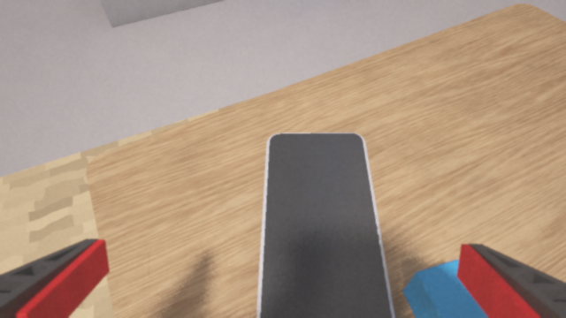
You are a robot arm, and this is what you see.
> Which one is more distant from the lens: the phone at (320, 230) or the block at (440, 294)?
The phone.
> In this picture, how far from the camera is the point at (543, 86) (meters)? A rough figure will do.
Around 0.31 meters.
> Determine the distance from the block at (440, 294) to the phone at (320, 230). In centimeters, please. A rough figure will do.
Around 7 centimeters.
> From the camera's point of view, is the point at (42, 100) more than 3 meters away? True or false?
False.
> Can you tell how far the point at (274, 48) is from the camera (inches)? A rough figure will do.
Around 61 inches.
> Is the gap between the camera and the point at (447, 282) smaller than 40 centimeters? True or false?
True.
